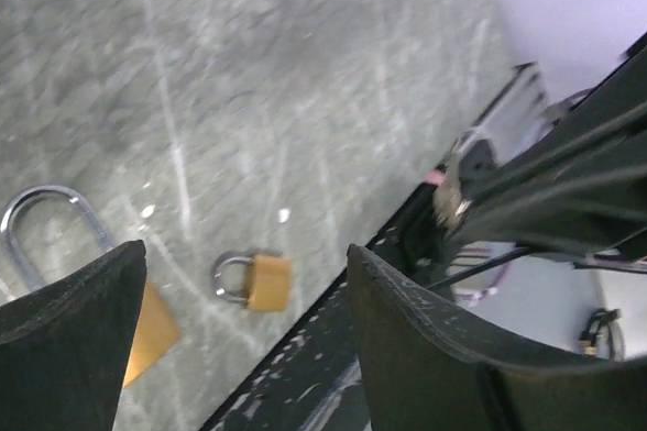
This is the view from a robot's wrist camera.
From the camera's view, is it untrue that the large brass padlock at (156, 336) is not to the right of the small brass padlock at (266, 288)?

no

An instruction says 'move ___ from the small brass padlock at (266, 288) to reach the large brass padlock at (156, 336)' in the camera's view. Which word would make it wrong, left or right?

right

